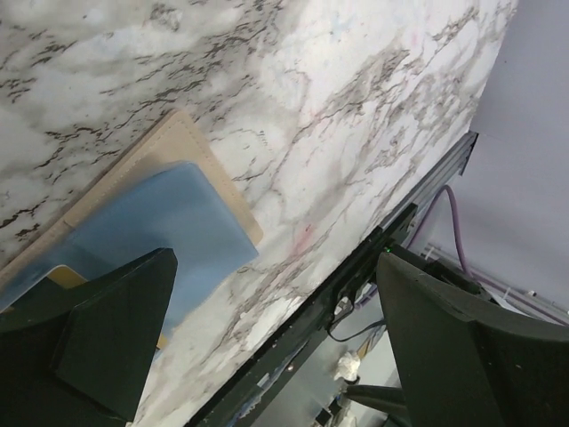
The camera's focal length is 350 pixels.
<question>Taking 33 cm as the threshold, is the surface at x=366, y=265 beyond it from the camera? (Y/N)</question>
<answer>Y</answer>
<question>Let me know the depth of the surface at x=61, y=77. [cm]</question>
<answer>10 cm</answer>
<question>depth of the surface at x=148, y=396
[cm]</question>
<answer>22 cm</answer>
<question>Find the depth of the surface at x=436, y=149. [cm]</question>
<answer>47 cm</answer>
